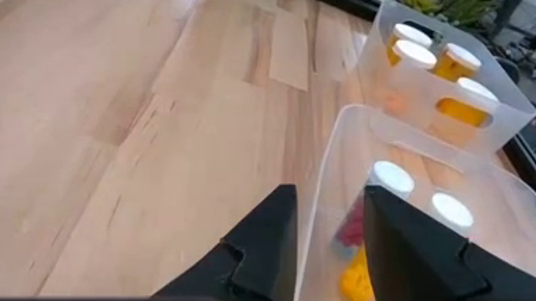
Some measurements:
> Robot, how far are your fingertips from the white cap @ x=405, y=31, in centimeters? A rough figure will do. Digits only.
43
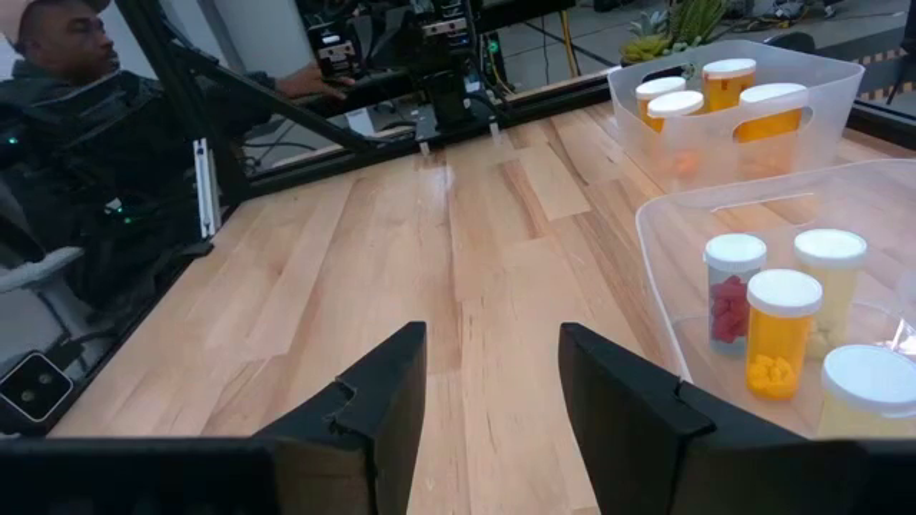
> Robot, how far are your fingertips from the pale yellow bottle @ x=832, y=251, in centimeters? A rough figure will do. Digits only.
20
